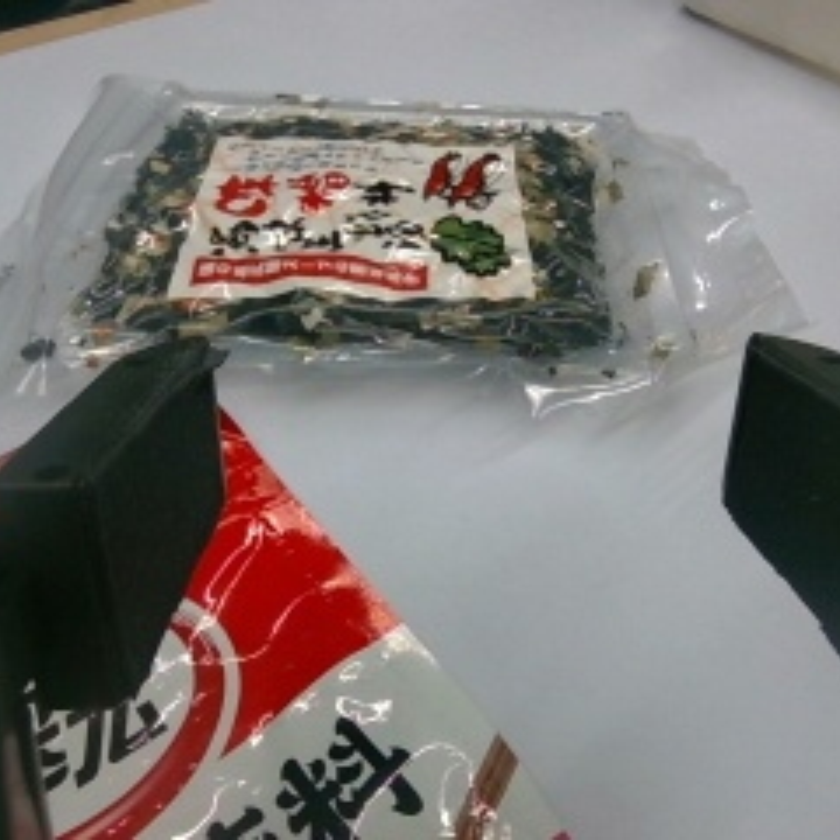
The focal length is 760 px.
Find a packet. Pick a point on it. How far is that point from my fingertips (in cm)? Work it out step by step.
Where the fingertips would meet: pixel (464, 387), depth ≈ 10.8 cm
Packet: pixel (516, 243), depth ≈ 26.5 cm
Ahead = object depth − fingertip depth = 26.5 − 10.8 = 15.7 cm
Right of the fingertips ≈ 2.5 cm
Down from the fingertips ≈ -5.7 cm
Total distance = √(ahead² + right² + down²) = √(15.7² + 2.5² + (-5.7)²) = 16.9 cm
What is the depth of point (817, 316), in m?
0.27
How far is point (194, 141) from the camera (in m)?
0.31
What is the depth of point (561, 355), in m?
0.23
